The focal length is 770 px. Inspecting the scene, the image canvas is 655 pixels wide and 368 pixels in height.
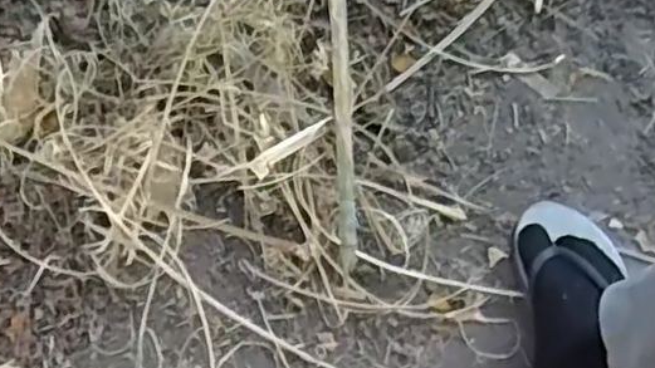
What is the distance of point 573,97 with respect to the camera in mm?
847

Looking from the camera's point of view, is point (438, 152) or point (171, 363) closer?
point (171, 363)

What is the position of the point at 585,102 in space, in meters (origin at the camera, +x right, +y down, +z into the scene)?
(0.282, -0.090, 0.845)

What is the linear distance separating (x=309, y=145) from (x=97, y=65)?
0.744 ft

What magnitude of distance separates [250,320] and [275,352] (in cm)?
3.8

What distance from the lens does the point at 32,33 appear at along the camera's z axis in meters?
0.77

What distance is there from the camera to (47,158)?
0.70 meters

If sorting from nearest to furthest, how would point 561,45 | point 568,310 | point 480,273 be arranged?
1. point 568,310
2. point 480,273
3. point 561,45

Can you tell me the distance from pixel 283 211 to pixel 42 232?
23.4 centimetres

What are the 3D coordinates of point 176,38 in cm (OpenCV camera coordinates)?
(-14.7, -14.2, 73.8)

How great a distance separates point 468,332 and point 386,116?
0.784ft

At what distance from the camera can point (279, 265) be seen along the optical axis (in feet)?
2.50

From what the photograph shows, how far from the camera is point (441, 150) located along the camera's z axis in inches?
32.51

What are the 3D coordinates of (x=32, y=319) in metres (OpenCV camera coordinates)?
(-0.280, 0.128, 0.725)

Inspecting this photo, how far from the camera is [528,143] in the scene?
0.83m

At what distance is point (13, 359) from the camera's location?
71.9 centimetres

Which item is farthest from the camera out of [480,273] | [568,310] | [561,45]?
[561,45]

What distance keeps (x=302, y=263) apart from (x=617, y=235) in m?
0.32

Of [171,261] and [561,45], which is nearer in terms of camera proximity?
[171,261]

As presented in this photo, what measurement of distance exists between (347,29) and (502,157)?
21.6 centimetres

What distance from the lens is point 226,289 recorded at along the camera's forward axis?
0.76 metres

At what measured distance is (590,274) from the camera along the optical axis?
2.361 feet
